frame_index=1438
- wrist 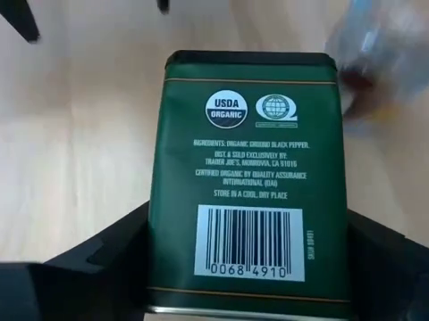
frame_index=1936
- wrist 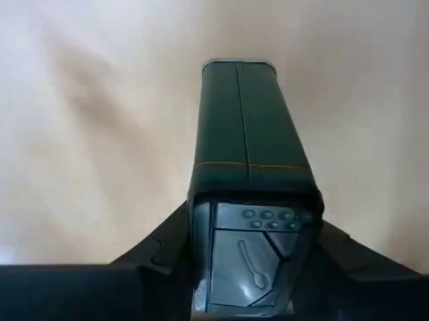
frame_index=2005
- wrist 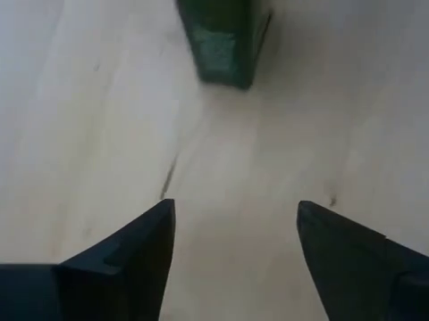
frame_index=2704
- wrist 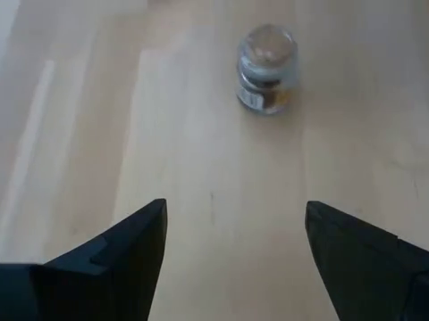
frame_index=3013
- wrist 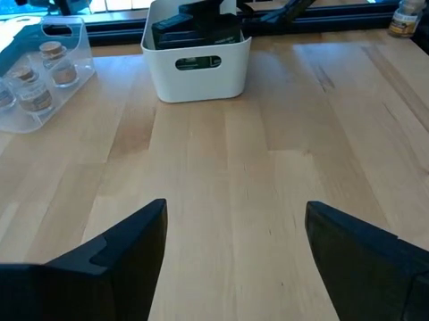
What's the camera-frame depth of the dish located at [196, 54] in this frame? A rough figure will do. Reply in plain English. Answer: The dish located at [196, 54] lies at roughly 350 mm from the camera.
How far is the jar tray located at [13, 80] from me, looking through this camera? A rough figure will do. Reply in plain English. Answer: The camera's distance to the jar tray located at [13, 80] comes out to 359 mm.
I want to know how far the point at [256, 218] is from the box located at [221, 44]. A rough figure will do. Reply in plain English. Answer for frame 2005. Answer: From the point at [256, 218] to the box located at [221, 44] it is 87 mm.
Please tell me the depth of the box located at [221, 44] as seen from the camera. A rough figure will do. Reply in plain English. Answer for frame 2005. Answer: The z-distance from the camera to the box located at [221, 44] is 126 mm.
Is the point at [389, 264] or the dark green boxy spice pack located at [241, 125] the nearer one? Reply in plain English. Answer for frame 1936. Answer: Between the point at [389, 264] and the dark green boxy spice pack located at [241, 125], the lens is nearest to the point at [389, 264].
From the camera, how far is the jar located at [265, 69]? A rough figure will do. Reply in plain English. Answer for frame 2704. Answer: The distance between the lens and the jar located at [265, 69] is 186 mm.
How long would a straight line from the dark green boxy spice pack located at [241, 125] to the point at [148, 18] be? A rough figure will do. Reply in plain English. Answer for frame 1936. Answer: The vector from the dark green boxy spice pack located at [241, 125] to the point at [148, 18] has a length of 87 mm.
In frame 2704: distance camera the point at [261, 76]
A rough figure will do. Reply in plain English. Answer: The scene depth at the point at [261, 76] is 192 mm.
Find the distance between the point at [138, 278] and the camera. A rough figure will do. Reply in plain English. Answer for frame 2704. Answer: In camera coordinates, the point at [138, 278] has a depth of 74 mm.
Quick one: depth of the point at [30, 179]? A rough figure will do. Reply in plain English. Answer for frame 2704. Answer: The camera sees the point at [30, 179] at a depth of 228 mm.
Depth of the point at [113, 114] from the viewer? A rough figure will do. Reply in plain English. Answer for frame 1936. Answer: The point at [113, 114] lies at roughly 162 mm from the camera.
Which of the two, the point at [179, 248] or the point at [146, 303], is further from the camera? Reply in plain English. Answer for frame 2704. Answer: Between the point at [179, 248] and the point at [146, 303], the object deeper in the scene is the point at [179, 248].
